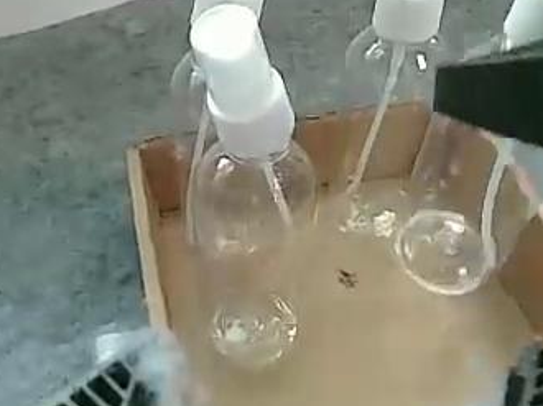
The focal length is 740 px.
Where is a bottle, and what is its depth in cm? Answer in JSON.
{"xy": [254, 198], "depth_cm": 23.0}
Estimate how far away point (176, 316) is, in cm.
30.4
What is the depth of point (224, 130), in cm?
21.0
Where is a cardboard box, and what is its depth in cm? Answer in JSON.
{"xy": [392, 359], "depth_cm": 28.6}
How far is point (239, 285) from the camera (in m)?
0.27
